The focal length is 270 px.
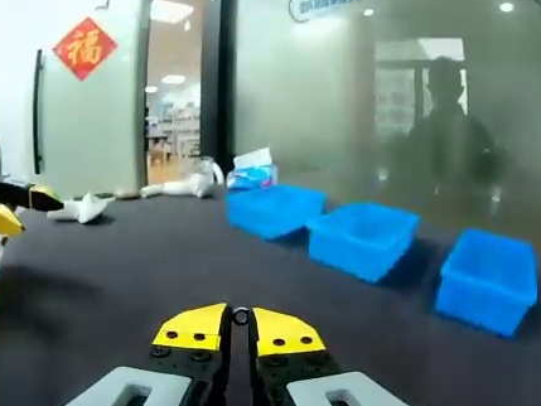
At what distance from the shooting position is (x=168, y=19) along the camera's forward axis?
127.8 centimetres

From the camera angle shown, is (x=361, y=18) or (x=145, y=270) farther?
(x=361, y=18)

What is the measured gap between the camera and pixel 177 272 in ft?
1.016

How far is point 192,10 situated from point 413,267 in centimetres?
151.2

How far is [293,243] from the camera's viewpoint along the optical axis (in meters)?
0.417

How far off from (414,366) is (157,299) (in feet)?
0.840

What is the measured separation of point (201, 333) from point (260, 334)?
2.1cm

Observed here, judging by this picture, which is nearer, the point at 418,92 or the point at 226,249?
the point at 226,249

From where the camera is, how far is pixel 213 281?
0.300 m

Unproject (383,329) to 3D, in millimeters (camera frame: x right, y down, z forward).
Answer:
(111, 122, 220)

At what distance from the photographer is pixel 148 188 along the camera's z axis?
62.8 cm

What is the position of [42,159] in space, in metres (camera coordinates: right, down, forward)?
(-1.404, -0.241, 1.190)

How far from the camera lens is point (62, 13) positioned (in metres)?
0.965

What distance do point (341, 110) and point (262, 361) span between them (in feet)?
2.059

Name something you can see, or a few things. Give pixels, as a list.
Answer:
- small washer (238, 314)
- bins (276, 208)

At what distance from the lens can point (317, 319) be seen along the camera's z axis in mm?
242

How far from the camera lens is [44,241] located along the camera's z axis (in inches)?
12.71

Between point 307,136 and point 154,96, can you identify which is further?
point 154,96
